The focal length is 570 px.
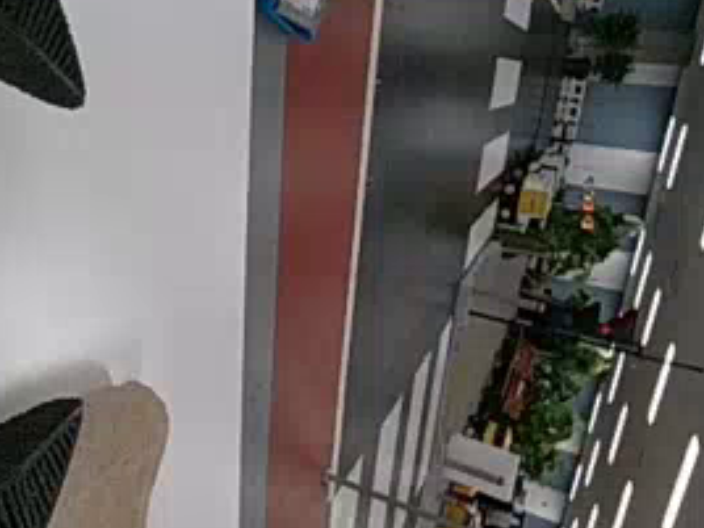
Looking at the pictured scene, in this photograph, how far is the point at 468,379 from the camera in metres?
8.700

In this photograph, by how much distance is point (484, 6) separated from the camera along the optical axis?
16.678 ft

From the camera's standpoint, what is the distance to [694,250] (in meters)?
8.179

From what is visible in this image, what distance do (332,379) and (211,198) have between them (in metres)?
2.965

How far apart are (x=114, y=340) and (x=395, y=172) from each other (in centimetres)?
333.0

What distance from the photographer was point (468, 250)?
23.416ft

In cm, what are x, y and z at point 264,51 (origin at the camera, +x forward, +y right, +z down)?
(189.4, -30.0, -72.2)

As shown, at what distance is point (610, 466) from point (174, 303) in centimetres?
1125.0

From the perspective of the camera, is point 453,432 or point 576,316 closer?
point 576,316

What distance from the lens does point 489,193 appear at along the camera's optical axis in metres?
7.665

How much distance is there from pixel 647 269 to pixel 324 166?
10.675 metres

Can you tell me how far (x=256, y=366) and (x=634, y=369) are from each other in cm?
940.7

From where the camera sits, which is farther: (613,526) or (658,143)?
(658,143)

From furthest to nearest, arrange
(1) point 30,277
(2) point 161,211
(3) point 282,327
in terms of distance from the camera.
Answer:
(3) point 282,327, (2) point 161,211, (1) point 30,277

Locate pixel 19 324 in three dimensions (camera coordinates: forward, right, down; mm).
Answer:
(302, -184, 34)

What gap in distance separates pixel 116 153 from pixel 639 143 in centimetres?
1535.2

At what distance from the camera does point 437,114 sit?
14.111 ft

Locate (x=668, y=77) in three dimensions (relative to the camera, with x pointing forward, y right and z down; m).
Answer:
(13.101, 7.051, -4.184)

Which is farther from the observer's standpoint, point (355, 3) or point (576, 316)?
point (576, 316)

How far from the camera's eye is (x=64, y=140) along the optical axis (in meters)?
0.298

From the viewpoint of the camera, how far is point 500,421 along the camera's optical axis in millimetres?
9791

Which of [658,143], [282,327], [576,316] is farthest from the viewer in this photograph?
[658,143]

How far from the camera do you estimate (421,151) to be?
410.3 centimetres
